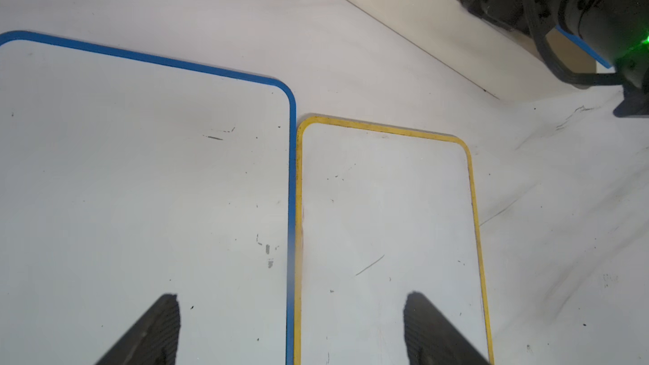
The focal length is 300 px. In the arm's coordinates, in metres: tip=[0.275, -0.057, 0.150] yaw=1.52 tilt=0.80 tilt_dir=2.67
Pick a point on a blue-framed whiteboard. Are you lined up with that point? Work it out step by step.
Blue-framed whiteboard: at (109, 205)
Where the gripper would land if lowered straight down: (220, 261)
Error right in the picture ≈ -0.075 m
Error up in the picture ≈ 0.036 m
Picture right, in the arm's axes = (cos(yaw), sin(yaw)) = (cos(1.52), sin(1.52)) = (0.051, 0.999)
Picture up, in the arm's axes = (-sin(yaw), cos(yaw)) = (-0.999, 0.051)
Move = error right × picture right + error up × picture up = -0.075 × (0.051, 0.999) + 0.036 × (-0.999, 0.051) = (-0.040, -0.073) m
Goal = tip + move = (0.275, -0.057) + (-0.040, -0.073) = (0.235, -0.130) m
Length of the move = √((-0.040)² + (-0.073)²) = 0.083 m
Lined up (within 0.02 m)? 0.083 ≥ 0.02, so no
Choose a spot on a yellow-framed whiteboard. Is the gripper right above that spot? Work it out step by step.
Yellow-framed whiteboard: at (385, 233)
Where the gripper would land if lowered straight down: (220, 261)
Error right in the picture ≈ 0.147 m
Error up in the picture ≈ 0.016 m
Picture right, in the arm's axes = (cos(yaw), sin(yaw)) = (cos(1.52), sin(1.52)) = (0.051, 0.999)
Picture up, in the arm's axes = (-sin(yaw), cos(yaw)) = (-0.999, 0.051)
Move = error right × picture right + error up × picture up = 0.147 × (0.051, 0.999) + 0.016 × (-0.999, 0.051) = (-0.008, 0.148) m
Goal = tip + move = (0.275, -0.057) + (-0.008, 0.148) = (0.267, 0.091) m
Length of the move = √((-0.008)² + 0.148²) = 0.148 m
Lined up (within 0.02 m)? 0.148 ≥ 0.02, so no
